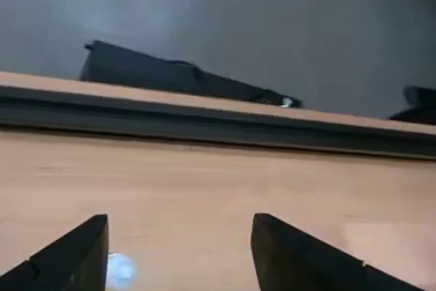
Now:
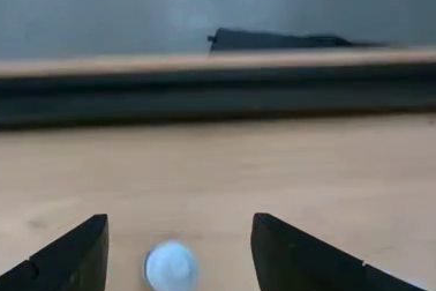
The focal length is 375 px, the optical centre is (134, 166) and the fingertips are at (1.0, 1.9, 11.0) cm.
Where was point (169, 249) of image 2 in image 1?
out of view
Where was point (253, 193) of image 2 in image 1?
[48, 190]
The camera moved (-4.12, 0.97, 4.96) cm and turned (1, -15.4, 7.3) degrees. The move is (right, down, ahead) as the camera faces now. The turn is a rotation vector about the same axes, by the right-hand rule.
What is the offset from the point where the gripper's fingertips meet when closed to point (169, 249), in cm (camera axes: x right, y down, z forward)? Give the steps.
In image 1: out of view, so can't triangulate
Depth ≈ 14.6 cm
Right of the camera = (x − centre x) × depth / focal length = (169 − 134) × 14.6 / 375 = 1.4 cm
Down from the camera = (y − centre y) × depth / focal length = (249 − 166) × 14.6 / 375 = 3.2 cm
Offset = (right, down, depth) − fingertips = (1.4, 3.2, 14.6) − (1.0, 1.9, 11.0) = (0.4, 1.3, 3.6) cm
Would the fingertips close on that exact spot? no
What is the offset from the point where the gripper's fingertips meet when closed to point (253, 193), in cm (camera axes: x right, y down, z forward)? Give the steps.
In image 1: (48, 190)
Lens distortion: small
Without the rotation = (48, 190) rotated by (-1, 15.4, -7.3) degrees = (154, 200)
Shift in x = 154 − 253 = -99 px
Pixels from centre = 154 − 134 = 20 px
Depth = (focal length × move right − pixels from centre × move ahead) / shift = (375 × (-4.12) − 20 × 4.96) / (-99) = (-1545 − 99.2) / (-99) = -1644.2 / (-99) = 16.6 cm
Right of the camera = (x − centre x) × depth / focal length = (253 − 134) × 16.6 / 375 = 5.3 cm
Down from the camera = (y − centre y) × depth / focal length = (193 − 166) × 16.6 / 375 = 1.2 cm
Offset = (right, down, depth) − fingertips = (5.3, 1.2, 16.6) − (1.0, 1.9, 11.0) = (4.3, -0.7, 5.6) cm
Would the fingertips close on that exact spot? no
